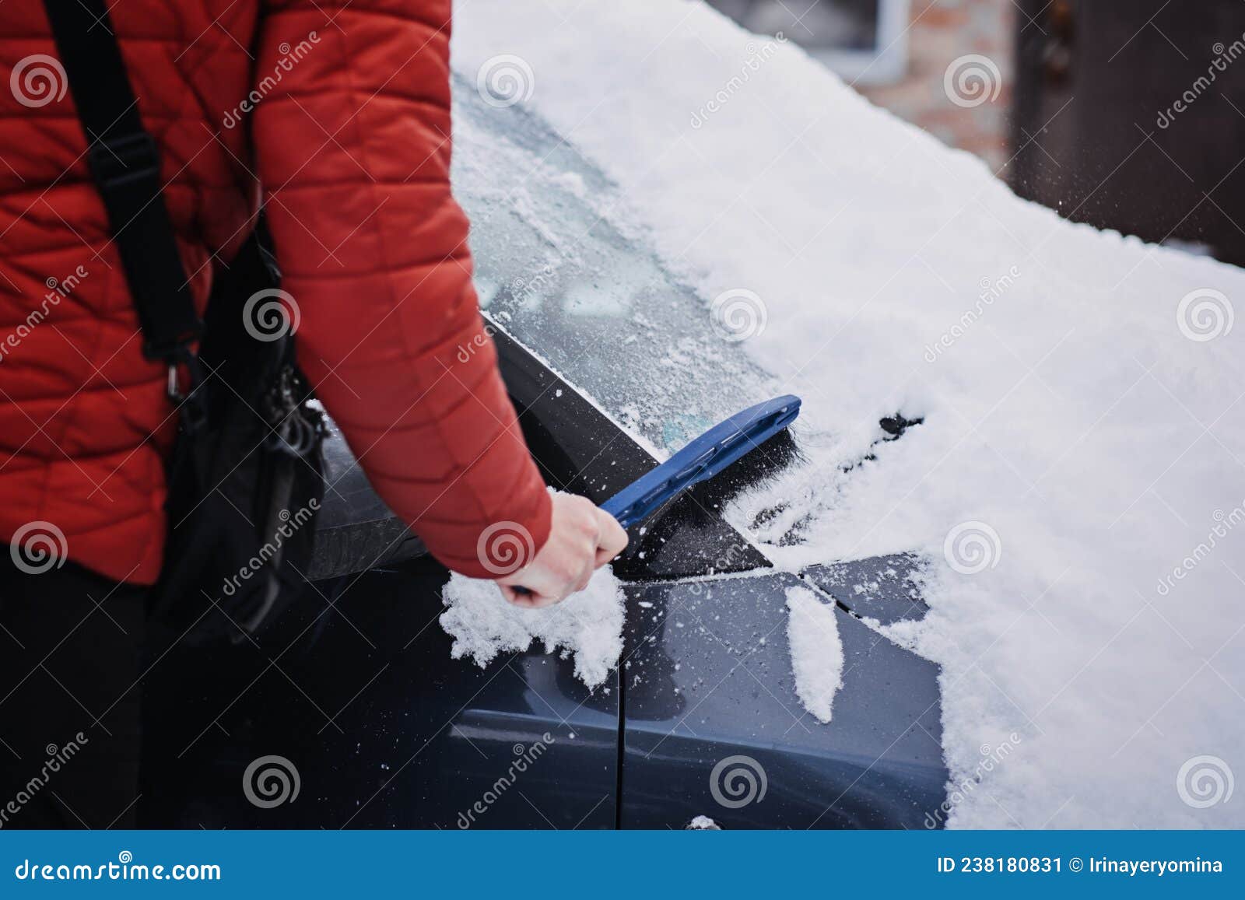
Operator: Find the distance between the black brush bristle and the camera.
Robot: about 1.89 meters
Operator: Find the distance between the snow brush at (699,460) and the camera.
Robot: about 1.81 meters
